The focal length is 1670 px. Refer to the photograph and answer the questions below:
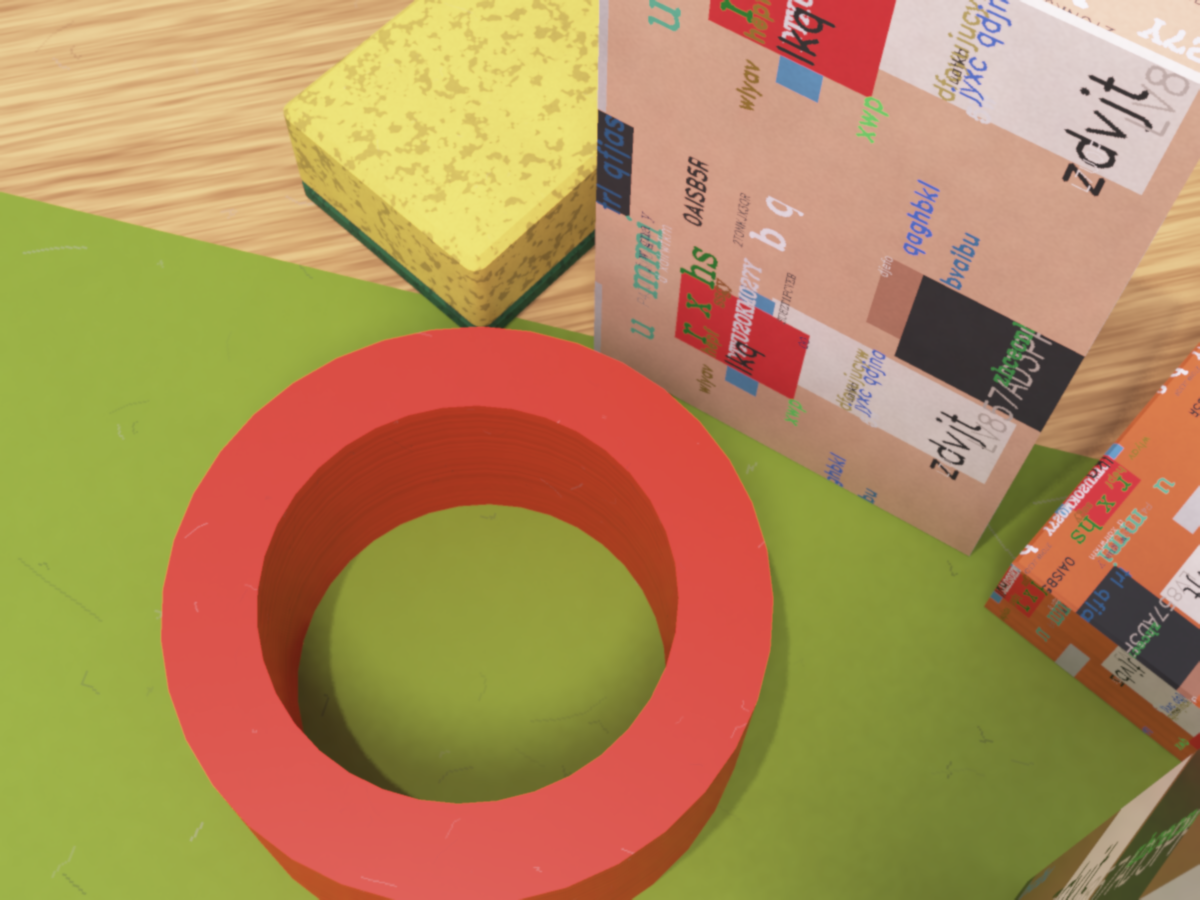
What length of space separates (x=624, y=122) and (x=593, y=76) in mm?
79

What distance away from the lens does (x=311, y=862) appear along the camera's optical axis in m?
0.281

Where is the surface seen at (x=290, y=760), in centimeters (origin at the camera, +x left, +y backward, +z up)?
(5.3, -28.8, -5.4)

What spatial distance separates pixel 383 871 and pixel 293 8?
0.231 metres

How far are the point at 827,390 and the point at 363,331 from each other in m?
0.110

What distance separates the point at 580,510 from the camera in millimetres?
349

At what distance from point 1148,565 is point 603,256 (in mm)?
124

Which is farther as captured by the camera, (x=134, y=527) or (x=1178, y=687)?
(x=134, y=527)

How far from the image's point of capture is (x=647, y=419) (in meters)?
0.316

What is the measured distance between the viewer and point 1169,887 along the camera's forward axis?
0.587 ft

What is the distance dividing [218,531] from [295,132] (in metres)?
0.104

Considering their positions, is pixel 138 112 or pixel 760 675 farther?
pixel 138 112

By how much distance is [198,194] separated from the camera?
0.394m

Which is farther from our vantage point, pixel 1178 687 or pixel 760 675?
pixel 1178 687

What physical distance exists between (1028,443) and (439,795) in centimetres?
13.4

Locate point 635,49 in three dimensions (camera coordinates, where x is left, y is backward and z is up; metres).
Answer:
(-0.006, -0.274, 0.066)

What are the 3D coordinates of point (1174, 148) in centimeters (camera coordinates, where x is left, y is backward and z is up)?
(-7.7, -22.5, 4.1)

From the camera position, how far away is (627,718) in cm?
34.1

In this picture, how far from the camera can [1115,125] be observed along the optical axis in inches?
8.94

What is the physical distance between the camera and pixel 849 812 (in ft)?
1.094

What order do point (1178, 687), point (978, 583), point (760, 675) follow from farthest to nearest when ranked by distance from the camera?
1. point (978, 583)
2. point (1178, 687)
3. point (760, 675)

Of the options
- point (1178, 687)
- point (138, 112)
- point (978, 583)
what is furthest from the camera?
point (138, 112)

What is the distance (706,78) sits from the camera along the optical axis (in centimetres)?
26.9
